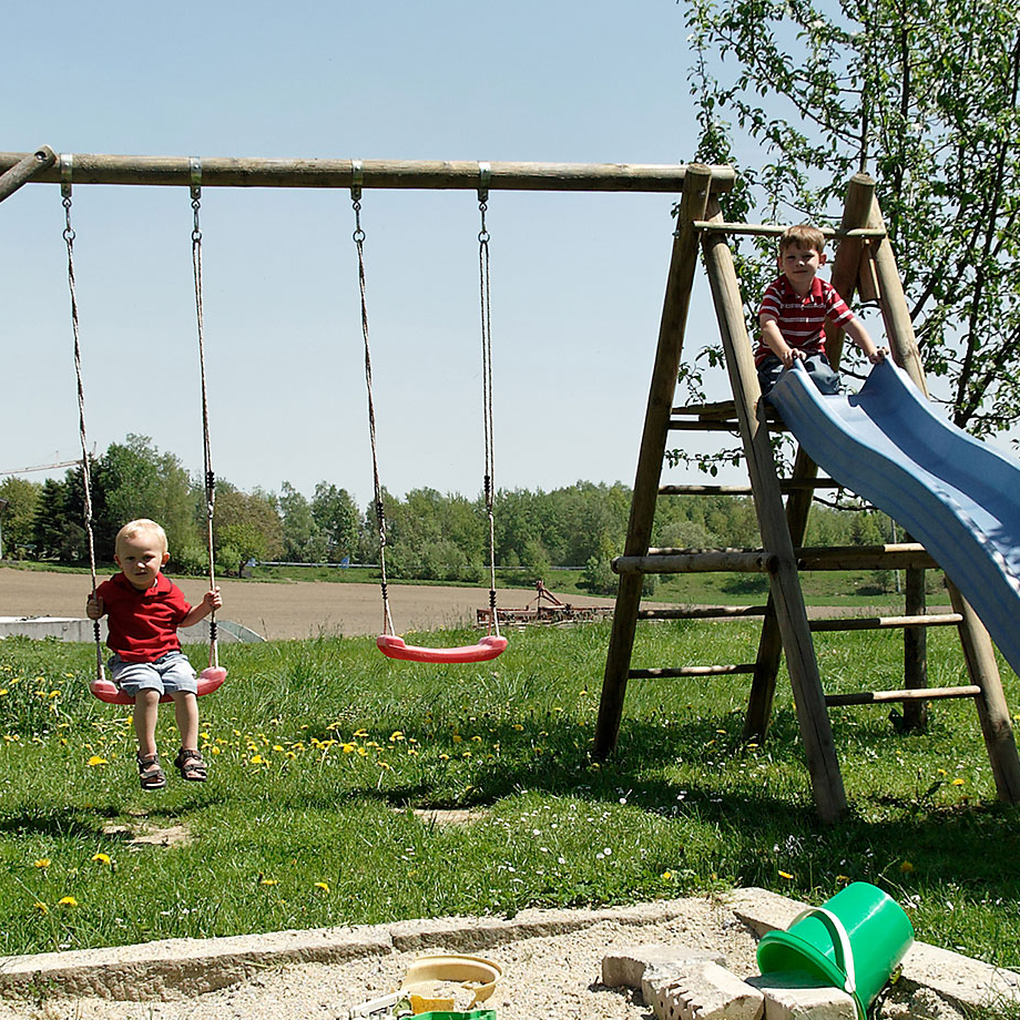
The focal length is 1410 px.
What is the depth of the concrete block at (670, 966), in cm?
407.8
